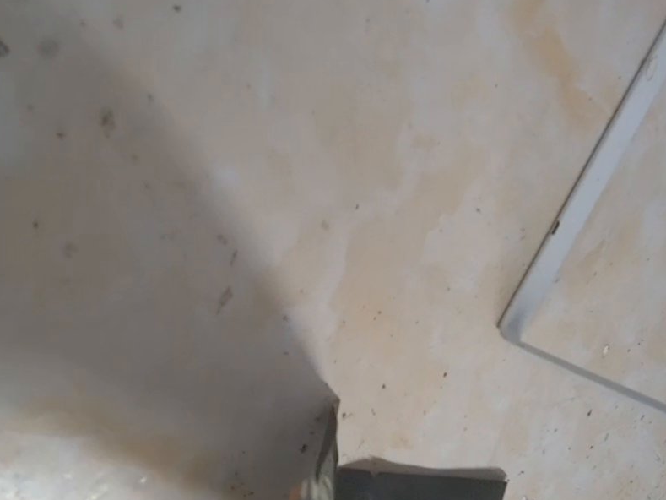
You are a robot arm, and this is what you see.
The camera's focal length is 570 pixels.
<question>I want to know how far the surface at (108,180) is from the camera.</question>
<answer>10.9 cm</answer>
<question>How far does the surface at (504,428) lie from the point of view of this shot?</question>
<answer>20.4 cm</answer>
<question>Let me know the depth of the surface at (349,426).</question>
<answer>16.0 cm</answer>
<question>At what distance from the camera does the surface at (507,382) appear?</question>
<answer>19.8 cm</answer>
<question>I need to know: is the surface at (131,197) over 5 cm from the camera?</question>
<answer>Yes</answer>
<question>how far is the surface at (486,130) from the surface at (68,172) in real life</question>
<answer>10.9 cm</answer>
